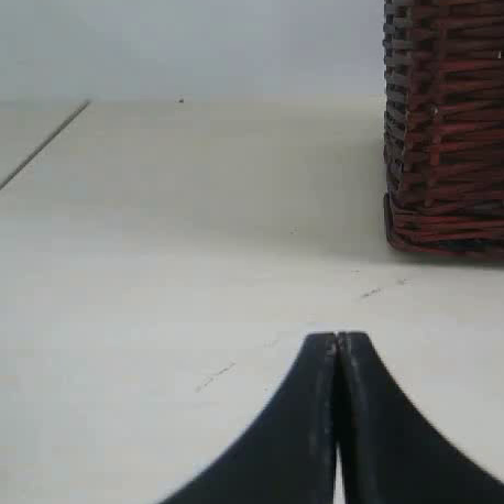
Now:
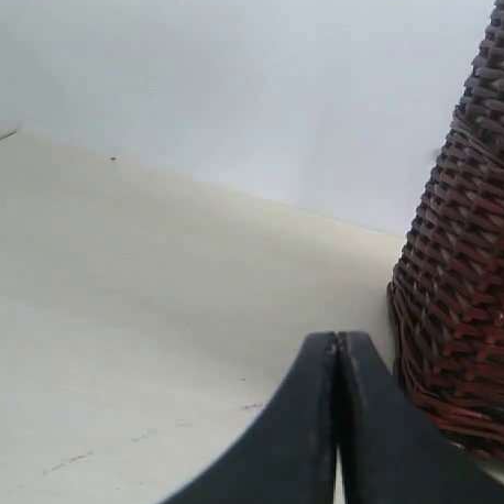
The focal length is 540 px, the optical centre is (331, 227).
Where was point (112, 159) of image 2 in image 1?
[180, 101]
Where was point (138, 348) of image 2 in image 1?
[250, 265]
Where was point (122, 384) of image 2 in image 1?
[245, 299]
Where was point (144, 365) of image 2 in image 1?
[260, 279]
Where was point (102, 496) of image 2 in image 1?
[253, 398]
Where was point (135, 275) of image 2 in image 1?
[231, 201]
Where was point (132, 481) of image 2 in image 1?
[276, 380]
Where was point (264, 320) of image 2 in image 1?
[363, 212]
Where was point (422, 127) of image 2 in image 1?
out of view
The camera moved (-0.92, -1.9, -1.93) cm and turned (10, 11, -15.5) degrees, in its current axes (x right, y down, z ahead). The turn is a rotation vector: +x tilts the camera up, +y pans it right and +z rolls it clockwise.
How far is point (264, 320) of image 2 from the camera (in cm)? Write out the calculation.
Match in image 1: (363, 212)
Lens distortion: small
With the camera's turn undone = (363, 212) rotated by (-10, -11, 15.5) degrees = (250, 301)
Parallax in y = 301 - 320 = -19 px
Pixels from centre = 301 - 227 = 74 px
Depth = (focal length * move down - pixels from centre * move ahead) / parallax = (540 * (-1.9) - 74 * (-1.93)) / (-19) = (-1026 - (-142.82)) / (-19) = -883.18 / (-19) = 46.5 cm
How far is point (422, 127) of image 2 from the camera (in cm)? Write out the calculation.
Match in image 1: out of view, so can't triangulate
Depth ≈ 63.1 cm
